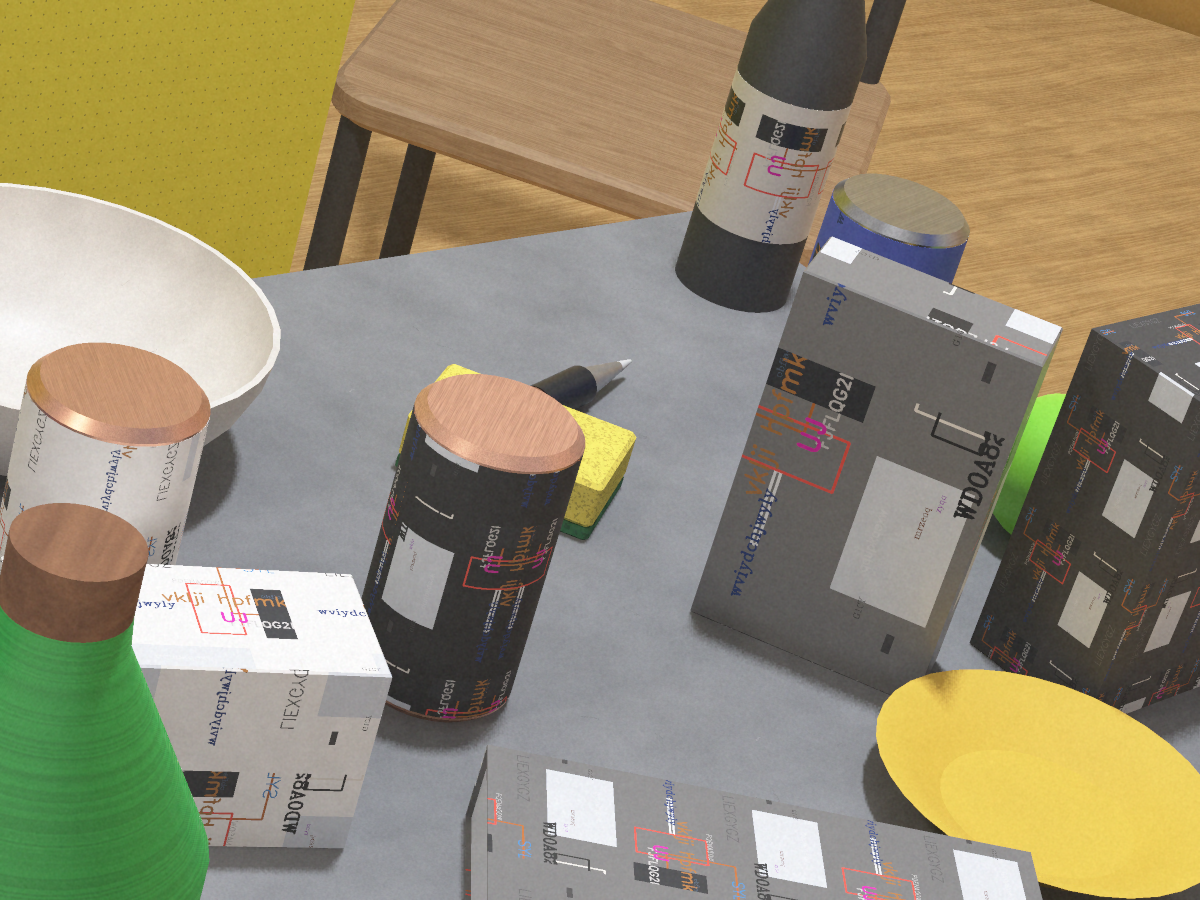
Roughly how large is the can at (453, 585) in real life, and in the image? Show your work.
Real size ~ 13.4 cm
Edges: (416, 717), (512, 380)
Size in pixels = sqrt((512 - 416)**2 + (717 - 380)**2) = 350 px
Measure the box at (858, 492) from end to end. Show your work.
Real size ~ 17.1 cm
Edges: (797, 655), (940, 280)
Size in pixels = sqrt((940 - 797)**2 + (655 - 280)**2) = 401 px
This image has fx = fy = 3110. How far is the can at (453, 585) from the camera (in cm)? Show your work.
Depth = focal length * real size / size in pixels = 3110 * 13.4 / 350 = 119.1 cm
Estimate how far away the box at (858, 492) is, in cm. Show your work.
Depth = focal length * real size / size in pixels = 3110 * 17.1 / 401 = 132.6 cm
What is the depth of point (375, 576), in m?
1.181
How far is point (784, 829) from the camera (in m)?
1.134
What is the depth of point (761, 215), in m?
1.546
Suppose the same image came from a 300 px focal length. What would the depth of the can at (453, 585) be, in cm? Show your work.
Depth = focal length * real size / size in pixels = 300 * 13.4 / 350 = 11.5 cm
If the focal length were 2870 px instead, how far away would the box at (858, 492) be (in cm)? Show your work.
Depth = focal length * real size / size in pixels = 2870 * 17.1 / 401 = 122.4 cm
